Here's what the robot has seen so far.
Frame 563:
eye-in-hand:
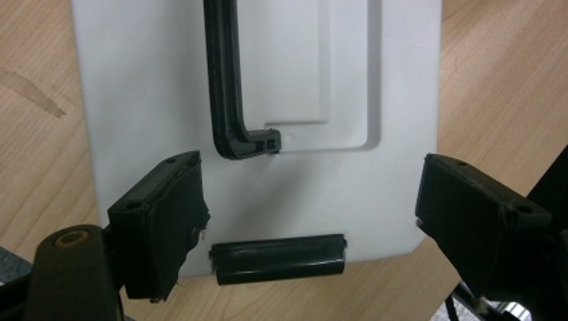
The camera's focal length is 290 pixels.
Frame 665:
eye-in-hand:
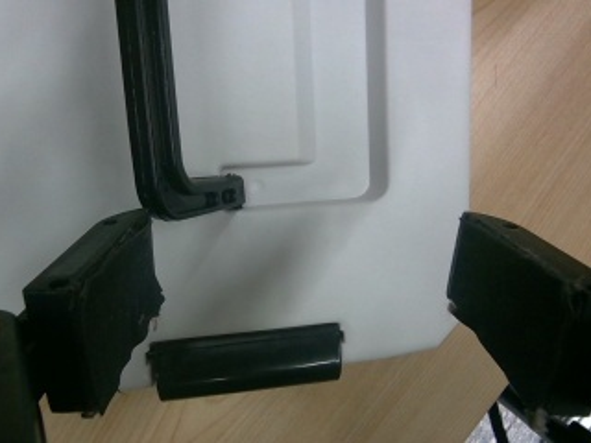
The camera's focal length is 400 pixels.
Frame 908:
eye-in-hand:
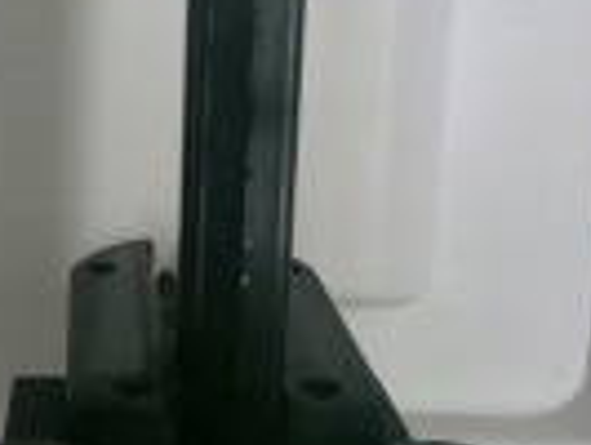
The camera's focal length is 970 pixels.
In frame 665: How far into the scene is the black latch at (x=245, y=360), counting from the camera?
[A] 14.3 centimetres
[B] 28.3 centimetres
A
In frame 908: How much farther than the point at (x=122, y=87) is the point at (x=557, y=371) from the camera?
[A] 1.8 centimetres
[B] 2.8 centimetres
B
